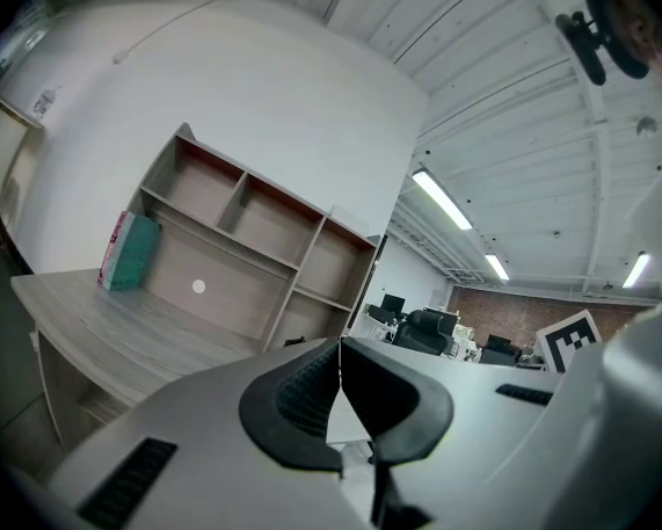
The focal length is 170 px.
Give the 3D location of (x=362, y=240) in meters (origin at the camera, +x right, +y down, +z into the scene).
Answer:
(0.126, -0.098, 0.695)

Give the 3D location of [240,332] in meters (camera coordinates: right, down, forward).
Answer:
(-0.353, 0.265, 0.626)

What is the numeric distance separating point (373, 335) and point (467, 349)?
6.136 ft

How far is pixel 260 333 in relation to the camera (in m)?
0.654

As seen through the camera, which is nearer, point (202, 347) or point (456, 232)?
point (202, 347)

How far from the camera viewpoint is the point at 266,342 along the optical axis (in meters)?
0.553

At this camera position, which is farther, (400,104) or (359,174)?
(400,104)

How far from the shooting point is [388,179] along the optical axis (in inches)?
34.50

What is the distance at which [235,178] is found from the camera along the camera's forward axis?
0.572 meters

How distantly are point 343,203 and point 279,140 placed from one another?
40.1cm

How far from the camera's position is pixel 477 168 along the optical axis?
1.517 metres

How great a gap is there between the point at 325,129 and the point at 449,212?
1957mm

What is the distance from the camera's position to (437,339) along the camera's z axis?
1.223 metres

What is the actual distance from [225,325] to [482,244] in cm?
401.4

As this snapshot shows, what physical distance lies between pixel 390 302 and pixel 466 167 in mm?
2659

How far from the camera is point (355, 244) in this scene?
0.771m

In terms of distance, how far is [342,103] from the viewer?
0.747 meters

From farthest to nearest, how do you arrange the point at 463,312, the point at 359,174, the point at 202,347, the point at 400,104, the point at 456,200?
the point at 463,312
the point at 456,200
the point at 400,104
the point at 359,174
the point at 202,347

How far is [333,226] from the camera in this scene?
0.674 meters

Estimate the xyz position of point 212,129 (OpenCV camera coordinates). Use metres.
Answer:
(-0.497, -0.556, 0.533)

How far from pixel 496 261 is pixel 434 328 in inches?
103.34

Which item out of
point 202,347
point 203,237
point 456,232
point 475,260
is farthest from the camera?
point 475,260

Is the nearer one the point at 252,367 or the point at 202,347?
the point at 252,367
